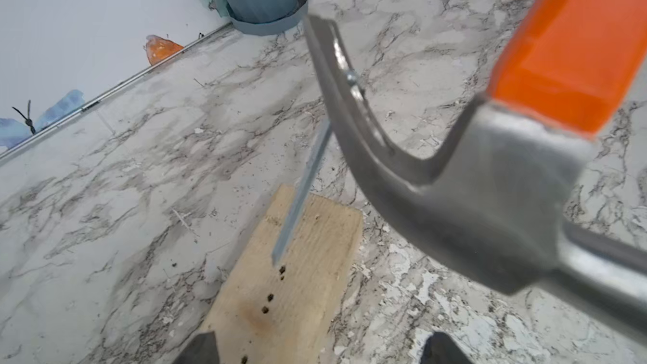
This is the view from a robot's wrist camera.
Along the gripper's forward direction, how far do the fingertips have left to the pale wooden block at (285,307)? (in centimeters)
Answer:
About 10.3 centimeters
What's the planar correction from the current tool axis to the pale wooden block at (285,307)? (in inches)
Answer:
0.8 inches to the left, 4.2 inches down
